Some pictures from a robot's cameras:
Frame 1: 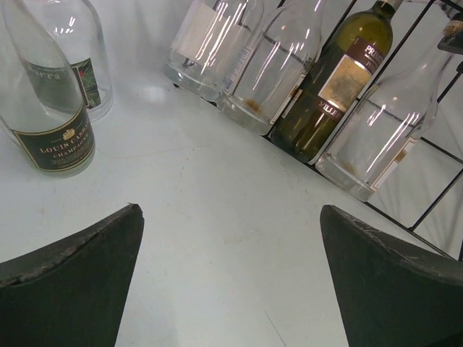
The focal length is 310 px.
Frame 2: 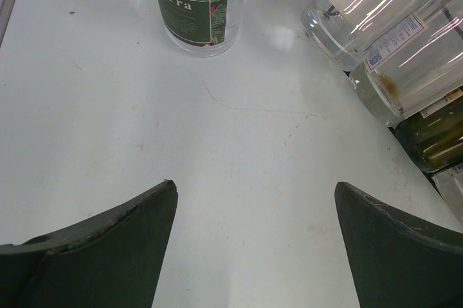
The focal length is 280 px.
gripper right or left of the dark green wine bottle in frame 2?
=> left
